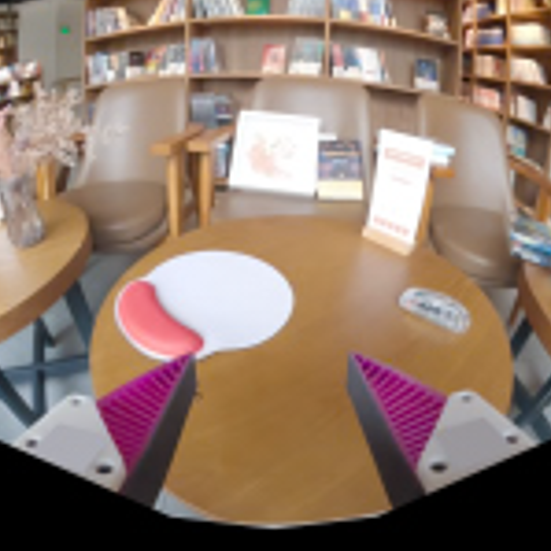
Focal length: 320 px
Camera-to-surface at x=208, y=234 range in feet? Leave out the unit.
2.0
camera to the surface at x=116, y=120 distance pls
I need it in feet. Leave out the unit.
3.7
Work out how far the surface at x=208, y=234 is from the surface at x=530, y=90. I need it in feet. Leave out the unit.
10.8
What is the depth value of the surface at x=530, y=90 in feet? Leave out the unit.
6.3
